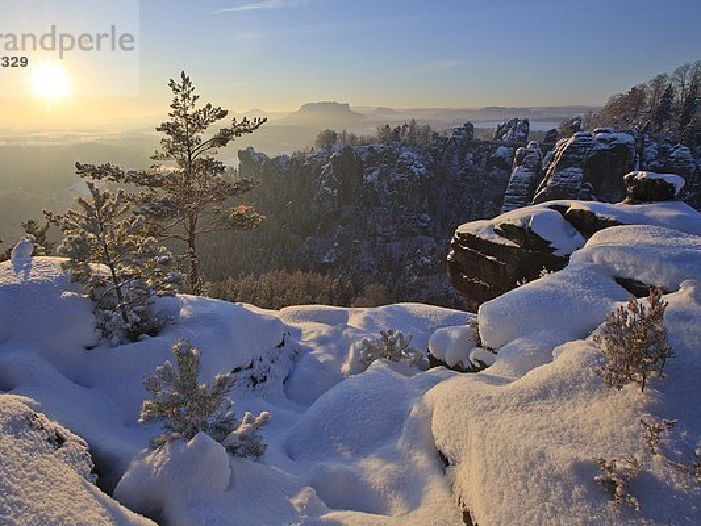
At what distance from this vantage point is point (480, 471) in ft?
17.9

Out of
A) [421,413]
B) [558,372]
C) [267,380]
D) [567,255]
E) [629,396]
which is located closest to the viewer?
[629,396]

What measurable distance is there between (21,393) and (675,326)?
11.4 metres

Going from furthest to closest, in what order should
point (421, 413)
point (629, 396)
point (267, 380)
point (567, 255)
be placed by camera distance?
point (567, 255) > point (267, 380) > point (421, 413) > point (629, 396)

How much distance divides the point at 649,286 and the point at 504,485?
7.34 meters

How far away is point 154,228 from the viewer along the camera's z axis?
1800cm

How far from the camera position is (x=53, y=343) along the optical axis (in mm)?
9112

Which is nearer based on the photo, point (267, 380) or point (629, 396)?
point (629, 396)

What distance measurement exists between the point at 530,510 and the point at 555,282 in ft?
22.6

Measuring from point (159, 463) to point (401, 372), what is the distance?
844cm

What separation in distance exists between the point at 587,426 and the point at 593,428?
0.24 ft

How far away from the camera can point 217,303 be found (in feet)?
45.6

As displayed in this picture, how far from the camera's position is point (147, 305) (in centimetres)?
1097

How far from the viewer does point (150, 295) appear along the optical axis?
1067 cm

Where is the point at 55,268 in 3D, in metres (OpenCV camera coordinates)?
(-8.19, 0.17, 11.08)

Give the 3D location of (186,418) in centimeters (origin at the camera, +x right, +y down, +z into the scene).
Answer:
(-241, 228, 591)

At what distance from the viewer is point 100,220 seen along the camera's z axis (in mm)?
9643

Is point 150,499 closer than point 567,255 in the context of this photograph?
Yes

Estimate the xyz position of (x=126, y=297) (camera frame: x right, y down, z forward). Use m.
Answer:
(-5.92, 0.92, 10.62)

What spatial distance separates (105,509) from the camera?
4.19 m

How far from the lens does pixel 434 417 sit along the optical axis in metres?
7.29

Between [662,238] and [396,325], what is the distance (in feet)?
35.5
